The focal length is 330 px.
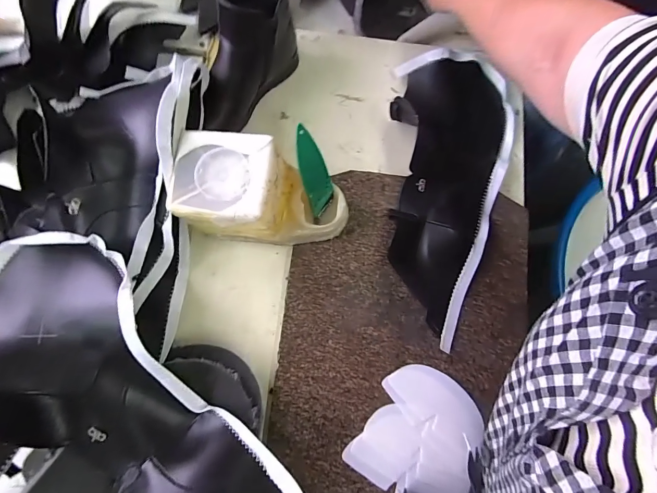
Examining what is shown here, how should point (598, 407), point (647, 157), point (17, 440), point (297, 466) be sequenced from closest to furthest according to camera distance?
point (598, 407) → point (647, 157) → point (17, 440) → point (297, 466)

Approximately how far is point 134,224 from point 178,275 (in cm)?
8.9

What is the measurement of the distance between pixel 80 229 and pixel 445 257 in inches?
19.12

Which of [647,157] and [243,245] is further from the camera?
[243,245]

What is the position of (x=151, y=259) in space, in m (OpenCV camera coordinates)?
(-0.239, 0.017, 0.453)

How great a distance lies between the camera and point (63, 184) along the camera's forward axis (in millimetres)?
404

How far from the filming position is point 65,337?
371 mm

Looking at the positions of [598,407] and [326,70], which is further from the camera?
[326,70]

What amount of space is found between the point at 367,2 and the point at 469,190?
38.8cm

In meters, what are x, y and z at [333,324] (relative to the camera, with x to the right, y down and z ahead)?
(0.007, 0.109, 0.466)

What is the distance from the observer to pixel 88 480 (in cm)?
36.4

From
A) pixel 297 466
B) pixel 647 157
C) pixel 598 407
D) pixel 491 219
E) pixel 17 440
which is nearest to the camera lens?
pixel 598 407

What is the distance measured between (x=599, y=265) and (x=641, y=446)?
131 mm

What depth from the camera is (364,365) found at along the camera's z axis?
0.456 metres

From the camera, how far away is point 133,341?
36.1 cm

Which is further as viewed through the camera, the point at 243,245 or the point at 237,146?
the point at 243,245

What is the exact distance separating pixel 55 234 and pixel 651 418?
0.567 meters

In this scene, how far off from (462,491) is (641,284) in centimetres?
36.6

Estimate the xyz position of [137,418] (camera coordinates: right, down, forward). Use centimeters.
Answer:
(-21.1, 19.0, 36.8)

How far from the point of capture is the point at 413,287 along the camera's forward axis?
48.0 centimetres

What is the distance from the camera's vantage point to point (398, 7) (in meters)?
0.609

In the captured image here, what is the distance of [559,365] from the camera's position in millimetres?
250

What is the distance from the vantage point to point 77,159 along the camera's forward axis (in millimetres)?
423
